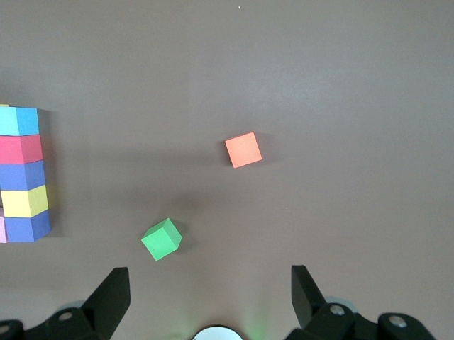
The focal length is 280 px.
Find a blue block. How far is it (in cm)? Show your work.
Location: (18, 120)
Endpoints: (19, 108), (19, 135)
Apparent span = 135 - 108 = 27 px
True span ~ 5.8 cm
Depth = focal length * true span / apparent span = 280 * 5.8 / 27 = 60.1 cm
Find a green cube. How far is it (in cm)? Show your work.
Location: (161, 240)
Endpoints: (148, 249), (177, 229)
Apparent span = sqrt((177 - 148)**2 + (249 - 229)**2) = 35 px
True span ~ 7.7 cm
Depth = focal length * true span / apparent span = 280 * 7.7 / 35 = 61.6 cm
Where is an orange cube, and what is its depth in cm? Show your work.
Location: (243, 150)
Endpoints: (229, 154), (258, 145)
Apparent span = sqrt((258 - 229)**2 + (154 - 145)**2) = 30 px
True span ~ 6.2 cm
Depth = focal length * true span / apparent span = 280 * 6.2 / 30 = 57.9 cm
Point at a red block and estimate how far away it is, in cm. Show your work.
Location: (18, 149)
Endpoints: (20, 136), (21, 163)
Apparent span = sqrt((21 - 20)**2 + (163 - 136)**2) = 27 px
True span ~ 5.9 cm
Depth = focal length * true span / apparent span = 280 * 5.9 / 27 = 61.2 cm
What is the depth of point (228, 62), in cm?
59.1
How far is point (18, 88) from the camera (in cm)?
61.3
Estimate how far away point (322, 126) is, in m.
0.613
